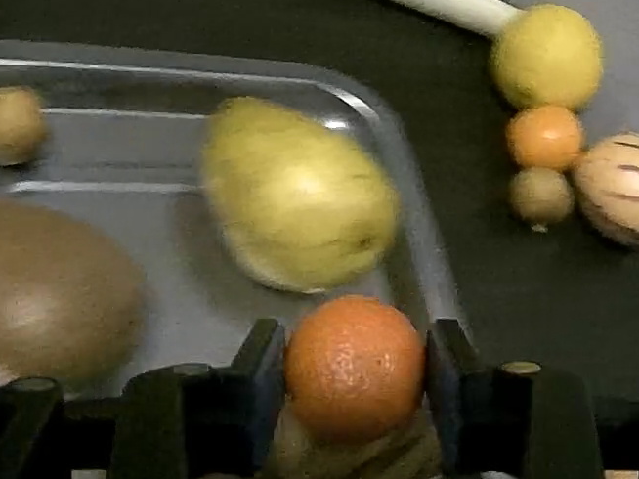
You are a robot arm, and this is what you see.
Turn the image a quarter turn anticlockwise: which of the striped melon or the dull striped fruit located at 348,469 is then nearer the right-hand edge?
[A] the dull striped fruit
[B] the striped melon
A

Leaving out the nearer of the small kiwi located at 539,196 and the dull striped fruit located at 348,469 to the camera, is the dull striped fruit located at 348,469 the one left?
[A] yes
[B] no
B

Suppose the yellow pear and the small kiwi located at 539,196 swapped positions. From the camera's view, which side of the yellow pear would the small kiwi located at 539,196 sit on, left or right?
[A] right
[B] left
B

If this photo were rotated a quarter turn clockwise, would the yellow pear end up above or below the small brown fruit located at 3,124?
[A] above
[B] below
B

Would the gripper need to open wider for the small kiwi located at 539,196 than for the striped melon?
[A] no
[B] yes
A

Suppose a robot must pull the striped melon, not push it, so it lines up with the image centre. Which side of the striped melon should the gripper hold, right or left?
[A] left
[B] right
A

